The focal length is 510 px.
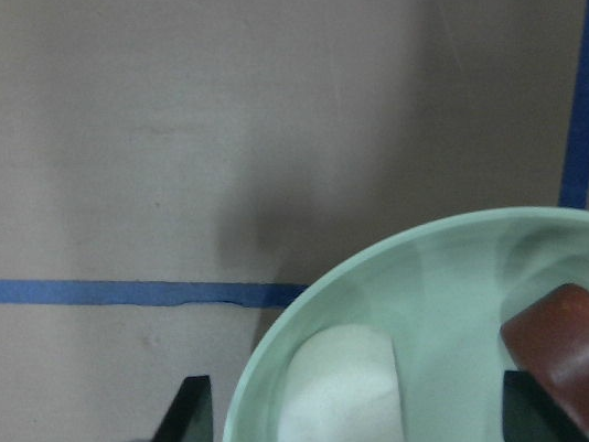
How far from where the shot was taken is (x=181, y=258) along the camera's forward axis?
0.192 metres

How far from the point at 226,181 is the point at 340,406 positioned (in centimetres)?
8.4

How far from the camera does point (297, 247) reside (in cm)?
18.8

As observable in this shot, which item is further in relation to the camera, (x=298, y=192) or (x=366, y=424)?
(x=298, y=192)

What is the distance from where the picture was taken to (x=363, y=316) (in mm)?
184

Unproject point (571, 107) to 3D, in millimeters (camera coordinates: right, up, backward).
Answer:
(94, 38, -169)

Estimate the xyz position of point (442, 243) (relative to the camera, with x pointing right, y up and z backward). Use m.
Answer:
(0.049, -0.007, -0.168)

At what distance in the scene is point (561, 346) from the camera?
161mm

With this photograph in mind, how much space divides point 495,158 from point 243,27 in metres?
0.097

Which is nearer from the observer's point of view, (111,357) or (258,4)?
(258,4)

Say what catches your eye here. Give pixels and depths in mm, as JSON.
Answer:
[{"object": "brown bun", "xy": [581, 355], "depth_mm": 158}, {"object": "white bun", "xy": [339, 405], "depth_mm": 158}]

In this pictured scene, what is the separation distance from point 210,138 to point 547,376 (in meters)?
0.136

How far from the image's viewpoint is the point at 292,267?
19.0 centimetres

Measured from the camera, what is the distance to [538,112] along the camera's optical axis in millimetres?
170

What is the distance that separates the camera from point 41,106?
0.178 meters

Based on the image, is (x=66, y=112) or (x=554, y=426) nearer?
(x=554, y=426)

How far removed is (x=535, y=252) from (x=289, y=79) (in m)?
0.103

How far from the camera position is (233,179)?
0.182 m
